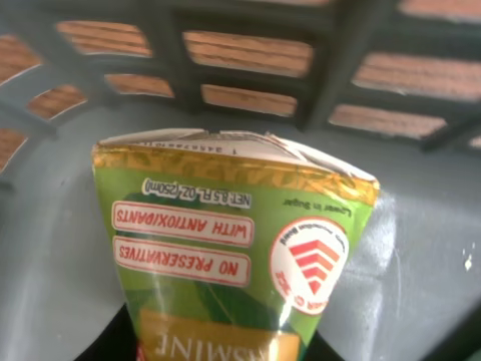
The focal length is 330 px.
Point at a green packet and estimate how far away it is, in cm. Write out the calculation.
Pixel: (236, 210)
Edges: (112, 244), (355, 244)
Span in the image = 355 - 112 = 243 px
True span ≈ 4.8 cm
Depth = focal length * true span / span in the image = 330 * 4.8 / 243 = 6.5 cm
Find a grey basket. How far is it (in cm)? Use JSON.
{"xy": [36, 284], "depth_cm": 13.5}
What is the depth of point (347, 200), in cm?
6.3
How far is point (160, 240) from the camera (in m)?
0.06
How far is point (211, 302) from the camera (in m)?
0.06
